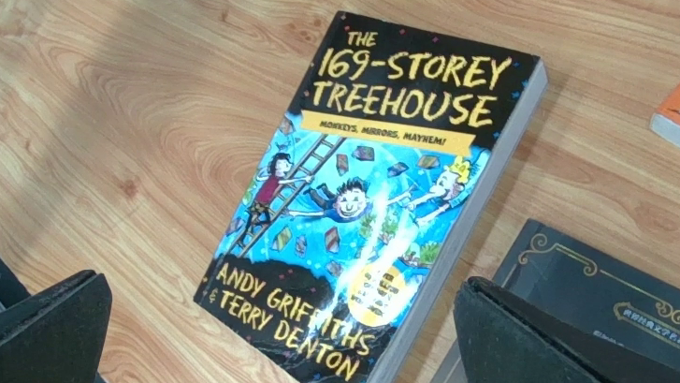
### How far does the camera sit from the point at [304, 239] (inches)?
Approximately 13.2 in.

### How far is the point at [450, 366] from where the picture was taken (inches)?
It's about 12.1 in away.

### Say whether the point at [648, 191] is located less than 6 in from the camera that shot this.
no

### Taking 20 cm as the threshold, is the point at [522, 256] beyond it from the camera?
yes

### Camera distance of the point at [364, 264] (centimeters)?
Its depth is about 31.2 cm.

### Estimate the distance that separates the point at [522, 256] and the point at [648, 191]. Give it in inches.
~2.5 in

